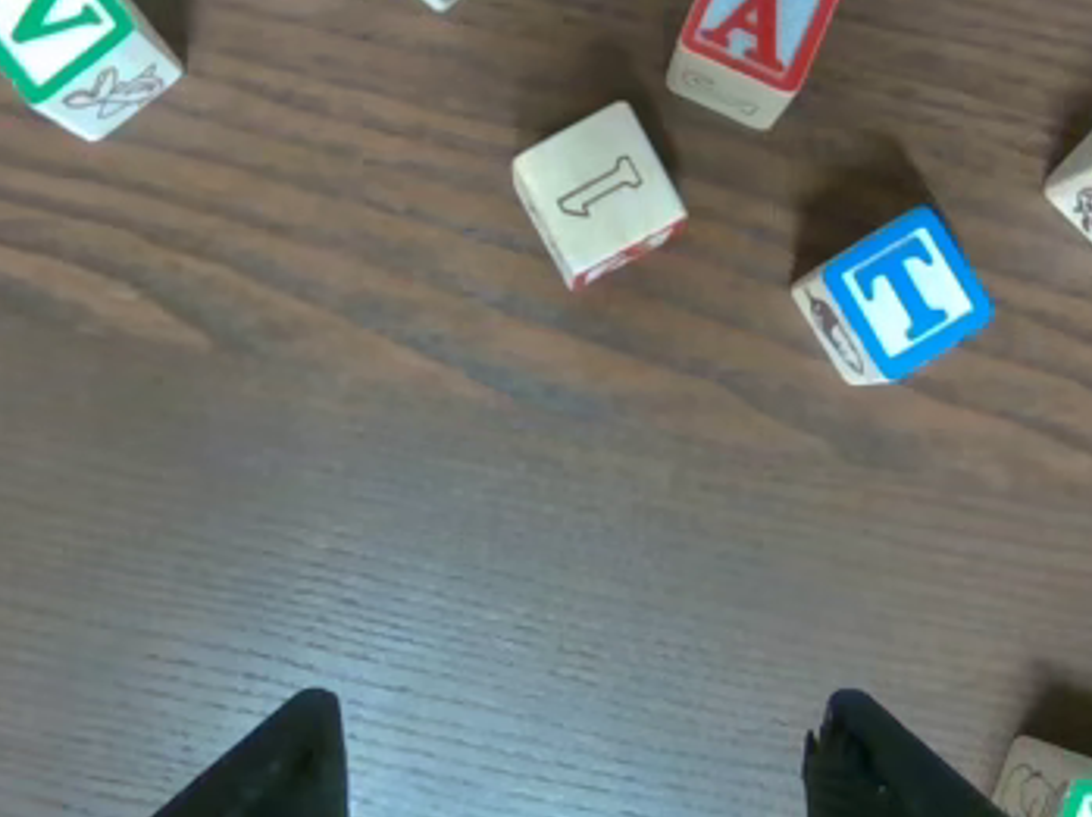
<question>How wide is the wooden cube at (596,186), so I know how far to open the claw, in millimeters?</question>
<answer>30 millimeters.</answer>
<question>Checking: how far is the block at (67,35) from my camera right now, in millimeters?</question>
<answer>225 millimeters.</answer>
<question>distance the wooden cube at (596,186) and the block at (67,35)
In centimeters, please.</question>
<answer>12.2 centimeters.</answer>
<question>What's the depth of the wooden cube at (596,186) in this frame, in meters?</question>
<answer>0.226 meters.</answer>
